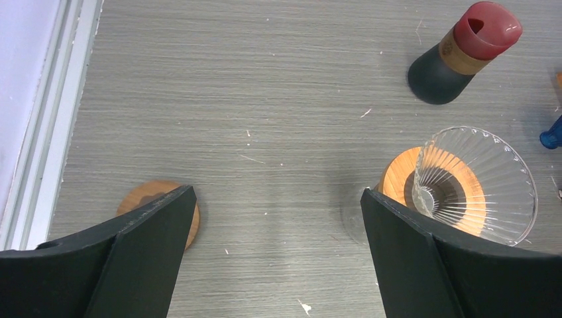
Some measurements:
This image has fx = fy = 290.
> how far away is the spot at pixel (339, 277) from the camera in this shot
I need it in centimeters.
~37.0 cm
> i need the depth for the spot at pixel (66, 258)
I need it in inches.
~2.4 in
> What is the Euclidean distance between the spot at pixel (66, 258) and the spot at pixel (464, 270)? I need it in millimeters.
~89 mm
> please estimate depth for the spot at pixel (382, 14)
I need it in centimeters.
~51.8 cm
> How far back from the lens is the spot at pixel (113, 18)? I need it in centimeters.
~46.2 cm
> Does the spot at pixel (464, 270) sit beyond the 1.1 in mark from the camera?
Yes
